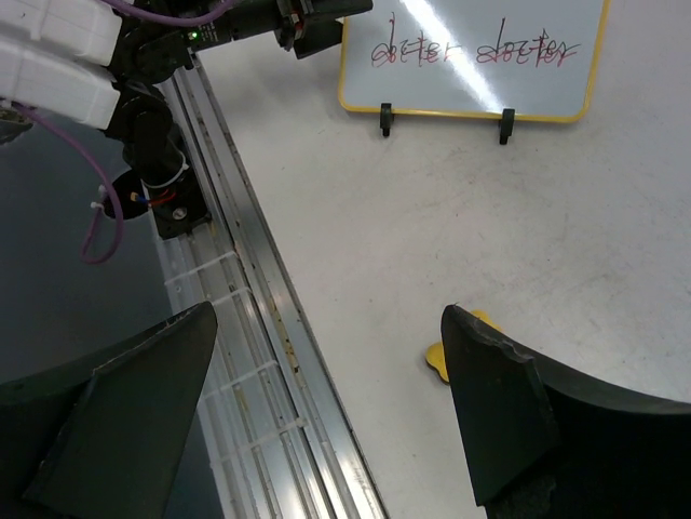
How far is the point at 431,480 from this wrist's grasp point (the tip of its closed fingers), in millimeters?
283

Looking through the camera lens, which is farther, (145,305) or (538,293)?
(145,305)

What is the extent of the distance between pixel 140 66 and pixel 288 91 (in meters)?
0.241

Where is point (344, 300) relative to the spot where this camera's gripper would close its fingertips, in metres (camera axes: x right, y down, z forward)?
(0.005, 0.020, 0.307)

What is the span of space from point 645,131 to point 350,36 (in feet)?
1.218

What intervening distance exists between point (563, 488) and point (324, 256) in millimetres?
424

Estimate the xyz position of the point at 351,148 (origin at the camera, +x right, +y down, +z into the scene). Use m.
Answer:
(0.007, -0.153, 0.554)

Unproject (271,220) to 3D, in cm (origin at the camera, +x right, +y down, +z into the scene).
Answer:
(-9.2, -5.7, 52.5)

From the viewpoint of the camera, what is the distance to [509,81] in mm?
492

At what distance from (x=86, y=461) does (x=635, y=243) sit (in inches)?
19.38

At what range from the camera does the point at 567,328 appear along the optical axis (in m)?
0.400

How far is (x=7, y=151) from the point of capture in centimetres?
69.1

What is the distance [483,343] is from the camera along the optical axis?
10.6 centimetres

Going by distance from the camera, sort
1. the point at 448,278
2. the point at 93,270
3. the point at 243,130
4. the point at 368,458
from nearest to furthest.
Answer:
the point at 368,458 → the point at 448,278 → the point at 93,270 → the point at 243,130

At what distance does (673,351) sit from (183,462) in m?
0.469

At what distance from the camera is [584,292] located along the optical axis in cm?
41.3

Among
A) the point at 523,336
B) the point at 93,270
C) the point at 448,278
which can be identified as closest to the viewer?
the point at 523,336

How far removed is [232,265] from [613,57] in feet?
1.824

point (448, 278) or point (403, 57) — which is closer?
point (448, 278)

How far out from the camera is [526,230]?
17.90 inches

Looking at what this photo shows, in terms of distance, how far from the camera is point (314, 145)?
569mm

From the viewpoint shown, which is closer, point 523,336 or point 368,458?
point 368,458

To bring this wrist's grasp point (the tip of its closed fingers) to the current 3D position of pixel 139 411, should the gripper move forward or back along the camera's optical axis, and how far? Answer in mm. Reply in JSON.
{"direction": "back", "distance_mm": 54}

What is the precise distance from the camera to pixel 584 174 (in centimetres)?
47.3

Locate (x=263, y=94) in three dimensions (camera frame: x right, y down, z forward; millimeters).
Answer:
(-124, -259, 637)

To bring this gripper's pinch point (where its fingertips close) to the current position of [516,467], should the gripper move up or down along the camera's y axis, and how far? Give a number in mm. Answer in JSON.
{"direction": "down", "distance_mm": 24}

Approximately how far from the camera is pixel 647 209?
17.34 inches
